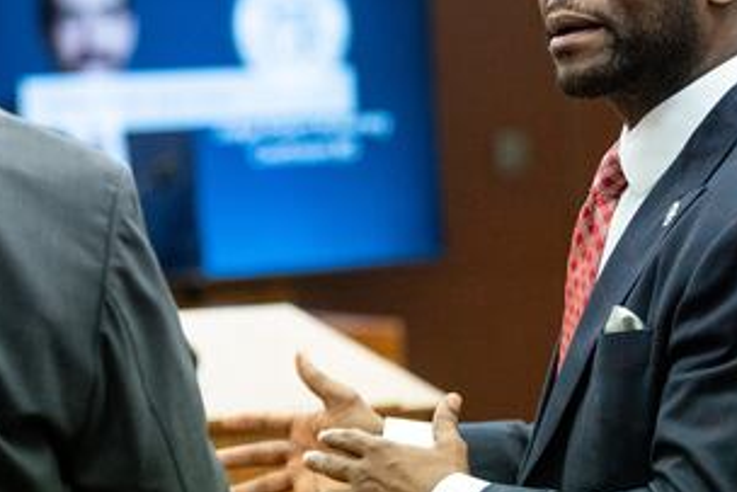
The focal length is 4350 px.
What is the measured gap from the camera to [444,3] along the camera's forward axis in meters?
12.6

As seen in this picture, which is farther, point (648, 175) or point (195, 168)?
point (195, 168)

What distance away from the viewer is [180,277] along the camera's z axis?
11.0m

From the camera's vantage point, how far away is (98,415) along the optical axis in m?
3.16

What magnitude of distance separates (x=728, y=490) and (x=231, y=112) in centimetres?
776

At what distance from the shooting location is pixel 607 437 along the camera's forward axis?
3667mm

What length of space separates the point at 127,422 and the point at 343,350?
2.33 m

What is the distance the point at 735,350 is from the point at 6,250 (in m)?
0.67

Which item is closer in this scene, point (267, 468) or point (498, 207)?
point (267, 468)

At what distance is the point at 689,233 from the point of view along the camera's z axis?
3640 mm

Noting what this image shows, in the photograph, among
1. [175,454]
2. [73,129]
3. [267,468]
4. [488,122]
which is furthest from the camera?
[488,122]

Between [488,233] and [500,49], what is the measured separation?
55 centimetres

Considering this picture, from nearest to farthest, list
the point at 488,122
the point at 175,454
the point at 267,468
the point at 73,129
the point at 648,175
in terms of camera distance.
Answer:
the point at 175,454
the point at 648,175
the point at 267,468
the point at 73,129
the point at 488,122

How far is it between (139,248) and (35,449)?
189 mm

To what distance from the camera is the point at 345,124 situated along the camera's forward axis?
11558 millimetres

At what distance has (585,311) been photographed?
12.7ft

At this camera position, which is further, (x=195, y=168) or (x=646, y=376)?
(x=195, y=168)

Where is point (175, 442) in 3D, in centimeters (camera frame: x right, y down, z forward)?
(-14, 15, 323)

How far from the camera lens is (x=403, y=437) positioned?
413cm

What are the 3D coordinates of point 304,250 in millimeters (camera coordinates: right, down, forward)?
(-169, 13, 11453)

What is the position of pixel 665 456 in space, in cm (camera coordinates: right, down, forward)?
(24, 17, 353)

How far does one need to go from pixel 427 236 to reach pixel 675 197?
26.5 feet

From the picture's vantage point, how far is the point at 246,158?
11.2m
